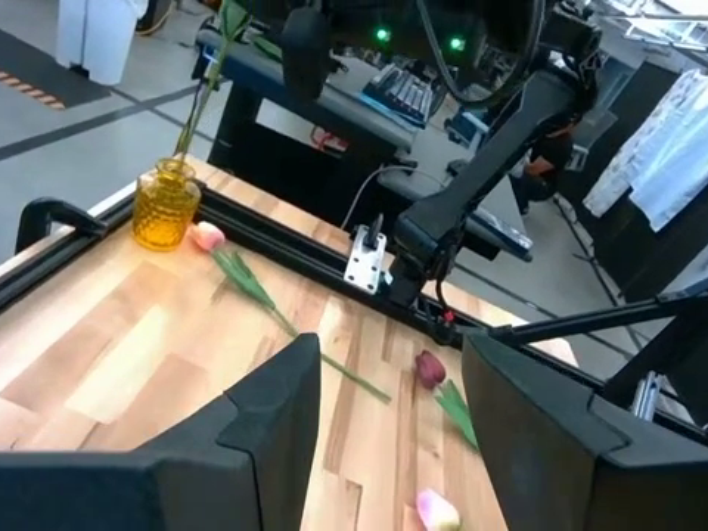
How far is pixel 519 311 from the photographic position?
2951mm

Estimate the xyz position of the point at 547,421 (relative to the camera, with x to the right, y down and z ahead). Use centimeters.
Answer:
(2.8, 2.2, 6.9)

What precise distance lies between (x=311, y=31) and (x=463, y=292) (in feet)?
1.950

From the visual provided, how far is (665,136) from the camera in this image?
4.159 meters

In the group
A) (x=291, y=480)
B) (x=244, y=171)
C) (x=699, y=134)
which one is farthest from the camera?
(x=699, y=134)

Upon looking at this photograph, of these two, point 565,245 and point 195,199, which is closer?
point 195,199

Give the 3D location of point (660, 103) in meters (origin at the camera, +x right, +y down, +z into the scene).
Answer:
(2.821, -1.490, 4.394)

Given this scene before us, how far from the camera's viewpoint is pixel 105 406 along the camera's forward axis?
0.390m

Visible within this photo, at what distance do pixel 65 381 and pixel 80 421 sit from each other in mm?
41

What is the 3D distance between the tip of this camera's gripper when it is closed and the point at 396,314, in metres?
0.582

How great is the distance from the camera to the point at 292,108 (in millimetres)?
927

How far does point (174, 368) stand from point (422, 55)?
1.165 feet

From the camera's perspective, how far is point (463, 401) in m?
0.575

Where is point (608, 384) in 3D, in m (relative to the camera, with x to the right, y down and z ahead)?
(0.379, 0.177, 0.708)

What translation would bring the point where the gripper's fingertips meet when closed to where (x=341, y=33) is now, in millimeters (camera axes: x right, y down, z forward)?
(-20, -206, 272)

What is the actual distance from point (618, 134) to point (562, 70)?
5.104m

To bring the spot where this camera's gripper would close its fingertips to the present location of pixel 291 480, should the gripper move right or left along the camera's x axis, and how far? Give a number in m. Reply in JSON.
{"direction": "left", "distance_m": 0.020}

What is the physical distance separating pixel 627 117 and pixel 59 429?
18.647 ft

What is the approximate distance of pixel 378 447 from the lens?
48.6 cm

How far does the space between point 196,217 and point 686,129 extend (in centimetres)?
460.2

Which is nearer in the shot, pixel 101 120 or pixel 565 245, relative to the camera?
pixel 101 120

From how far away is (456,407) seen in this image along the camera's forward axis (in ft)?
1.850

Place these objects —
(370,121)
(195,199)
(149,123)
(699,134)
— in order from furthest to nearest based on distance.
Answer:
(699,134), (149,123), (370,121), (195,199)

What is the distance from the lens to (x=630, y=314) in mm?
631

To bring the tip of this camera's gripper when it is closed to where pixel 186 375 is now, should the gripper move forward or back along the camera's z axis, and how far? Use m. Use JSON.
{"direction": "forward", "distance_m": 0.342}

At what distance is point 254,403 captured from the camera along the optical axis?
71 mm

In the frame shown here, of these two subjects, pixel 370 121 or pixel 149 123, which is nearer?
pixel 370 121
